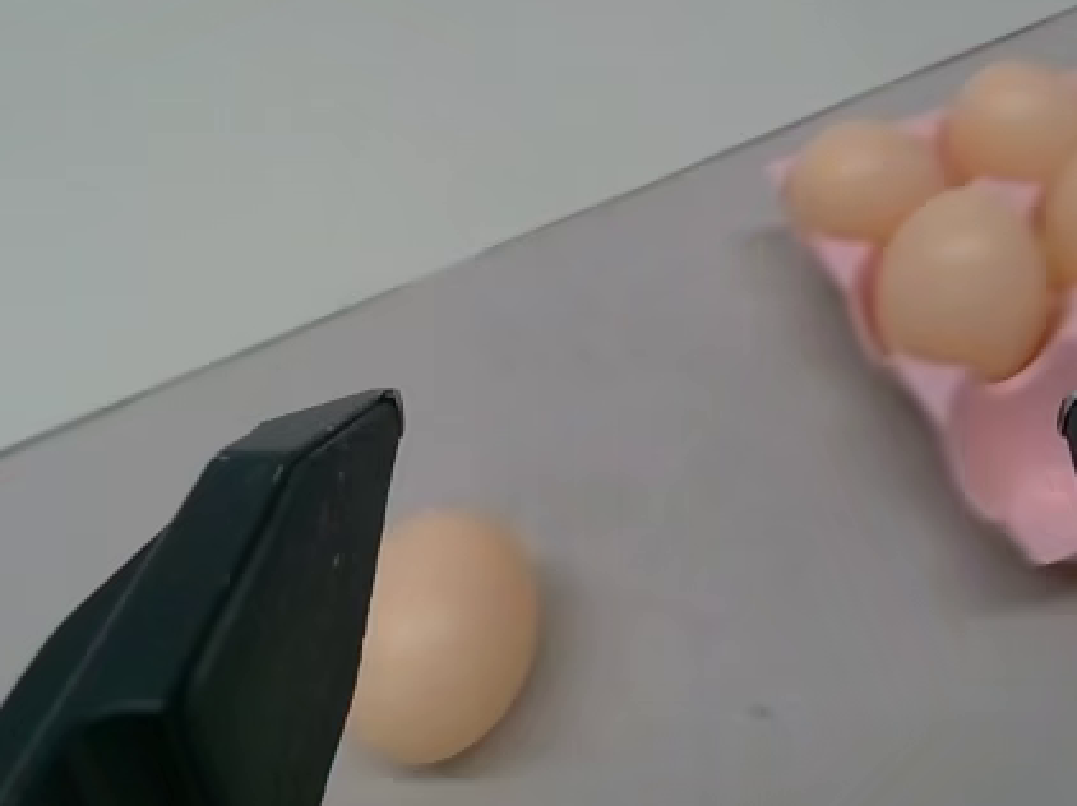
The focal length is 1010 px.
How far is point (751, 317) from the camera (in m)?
0.263
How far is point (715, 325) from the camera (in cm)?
26.2
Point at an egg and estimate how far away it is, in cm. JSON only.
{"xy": [445, 636], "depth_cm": 17.4}
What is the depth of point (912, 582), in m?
0.202
